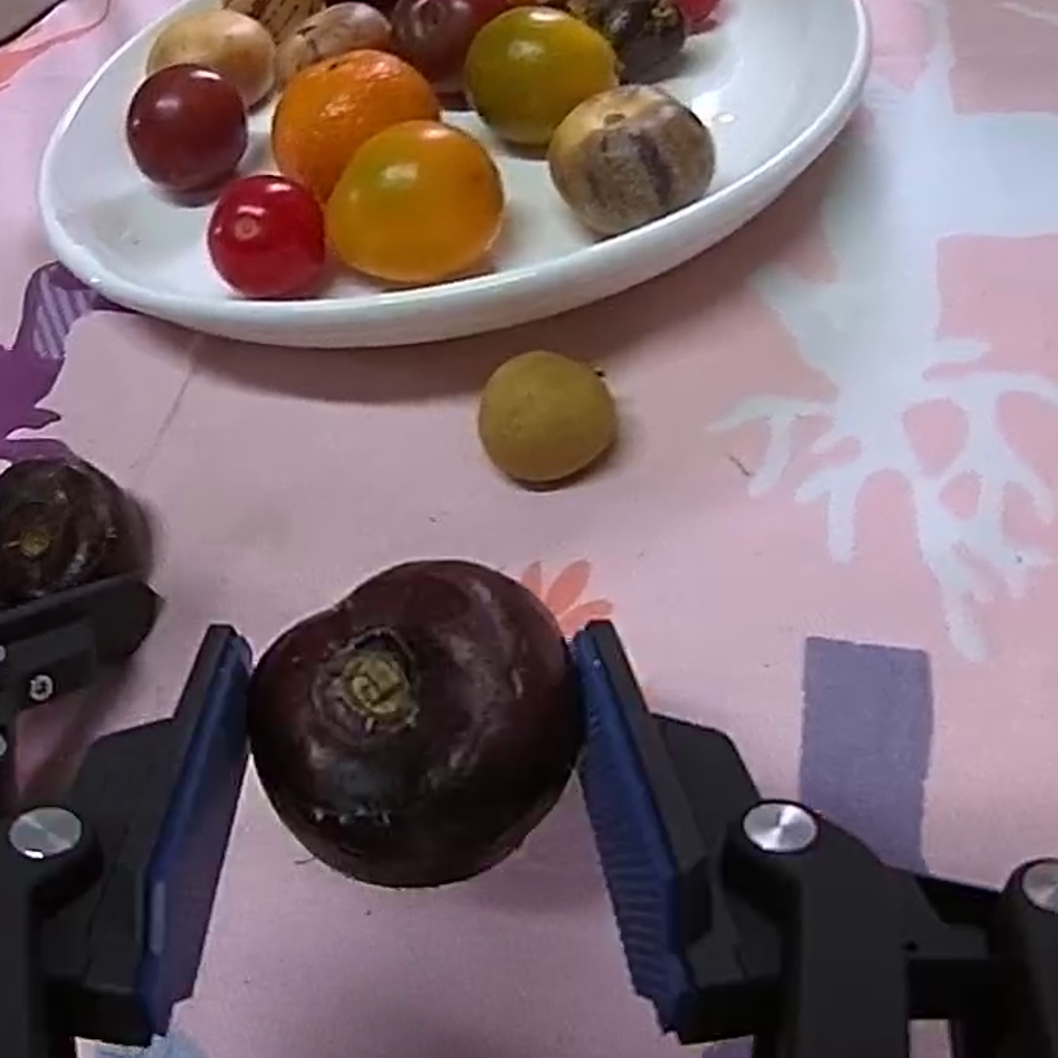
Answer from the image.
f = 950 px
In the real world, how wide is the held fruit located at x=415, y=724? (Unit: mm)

40

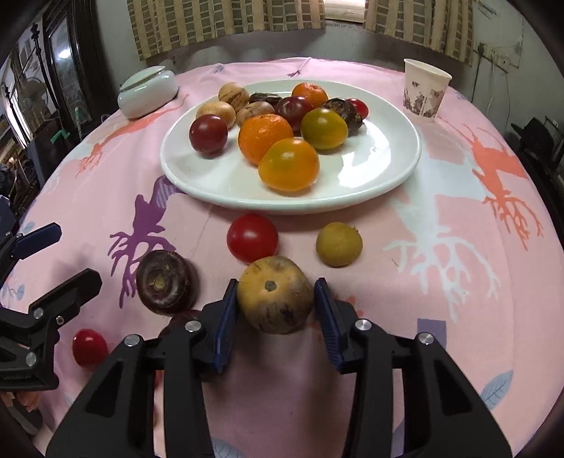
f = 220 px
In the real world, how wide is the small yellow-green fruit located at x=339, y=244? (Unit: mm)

27

